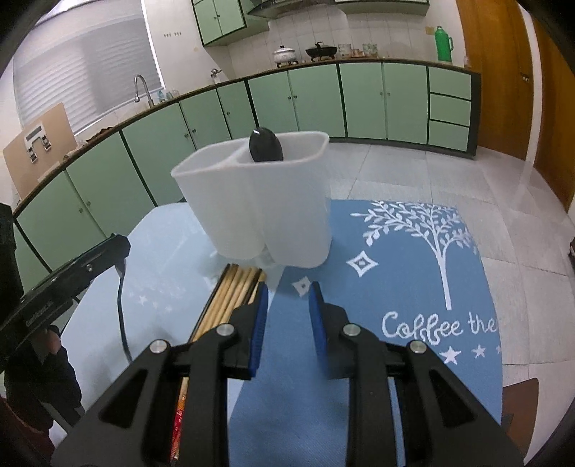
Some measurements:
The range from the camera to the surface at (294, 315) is 19 centimetres.
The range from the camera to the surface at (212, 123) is 159 centimetres.
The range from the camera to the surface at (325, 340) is 8 centimetres.
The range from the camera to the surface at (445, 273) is 18 centimetres.
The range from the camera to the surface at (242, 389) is 14 centimetres.
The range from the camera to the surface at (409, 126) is 146 centimetres.
